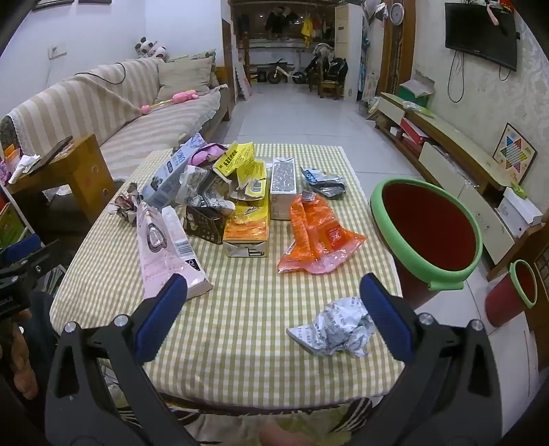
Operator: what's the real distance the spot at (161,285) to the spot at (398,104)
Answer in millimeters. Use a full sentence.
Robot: The estimated distance from the spot at (398,104) to the spot at (161,285) is 1978 millimeters.
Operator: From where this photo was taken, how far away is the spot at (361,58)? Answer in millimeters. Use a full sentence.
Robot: Looking through the camera, the spot at (361,58) is about 2335 millimeters away.
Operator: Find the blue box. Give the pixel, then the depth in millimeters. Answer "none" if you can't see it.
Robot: (171,175), 314 millimeters
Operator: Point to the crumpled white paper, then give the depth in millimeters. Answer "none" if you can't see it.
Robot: (338,326), 160 millimeters
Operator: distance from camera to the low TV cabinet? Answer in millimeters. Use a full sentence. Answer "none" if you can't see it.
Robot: From the lens, the low TV cabinet is about 1009 millimeters away.
